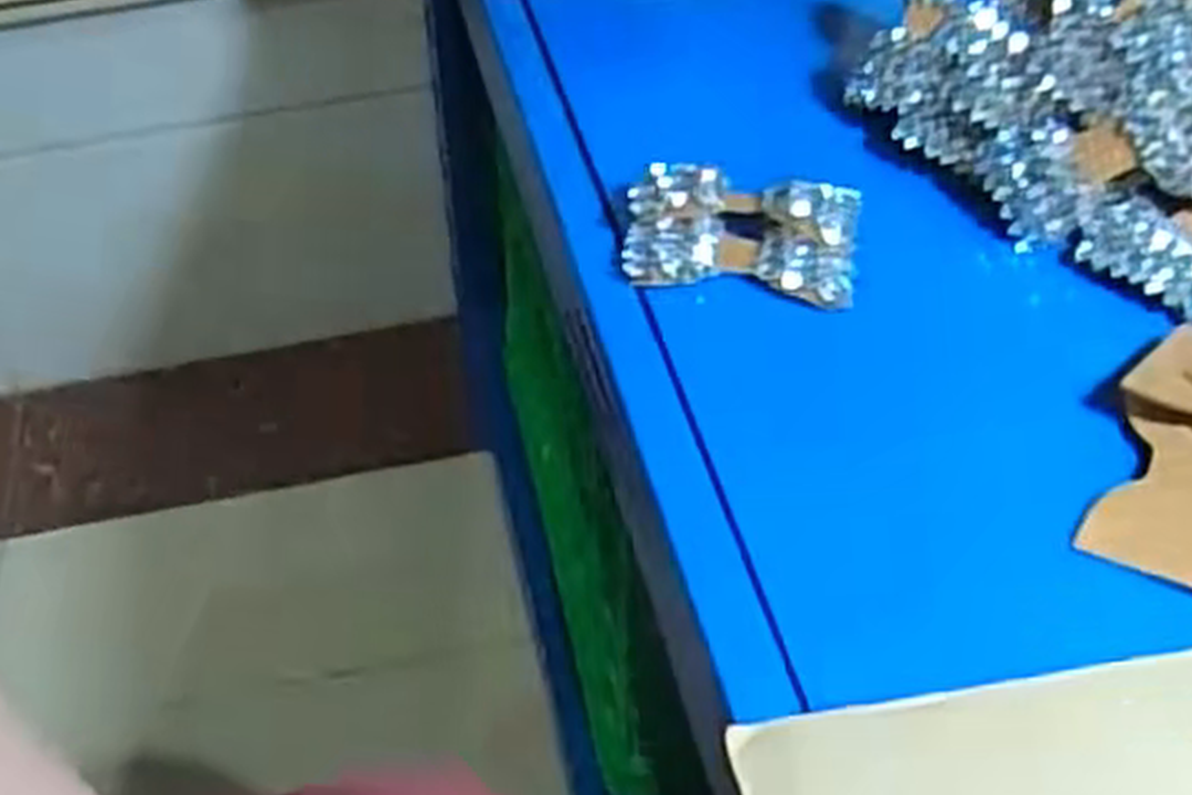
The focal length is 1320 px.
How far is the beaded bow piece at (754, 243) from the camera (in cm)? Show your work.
Edge pixels: (623, 220), (855, 248)
Real span: about 9.2 cm
Span in the image = sqrt((855 - 623)^2 + (248 - 220)^2) = 234 px
Distance from the camera = focal length * real span / span in the image = 1320 * 9.2 / 234 = 51.9 cm
